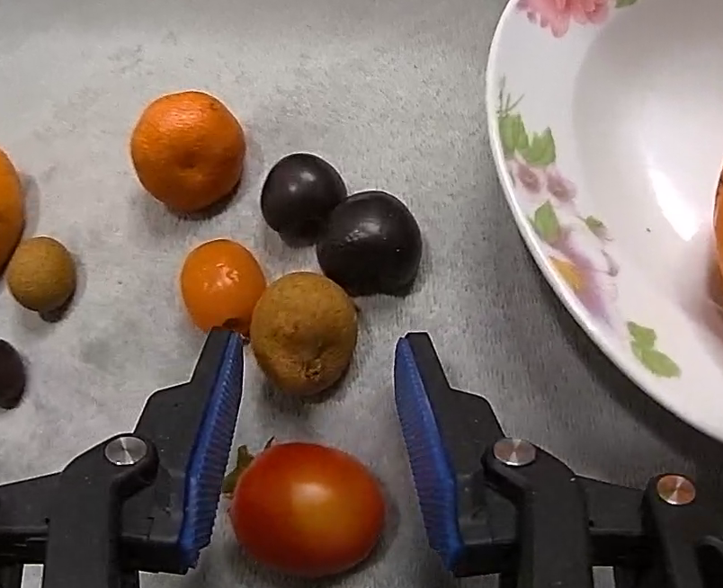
[request] Is the spot at [149, 447] at less than 10 centimetres from the camera?
[reply] yes
[request] How far does the small orange fruit seen at [220, 282] lie from the point of view of this shot? A rough figure will do.
[reply] about 14 centimetres
[request] Which lies at the greater depth: the flowered plate seen at [541, 141] or the red tomato seen at [308, 506]?
[reply] the flowered plate
[request] For the log: distance between the small orange fruit seen at [220, 282] and the brown fruit seen at [303, 331]? A rough figure will do.
[reply] about 3 centimetres
[request] the depth at the brown fruit seen at [303, 331]? A rough figure will do.
[reply] about 13 centimetres
[request] What's the depth to the spot at [397, 578]? A rough figure will do.
[reply] about 12 centimetres
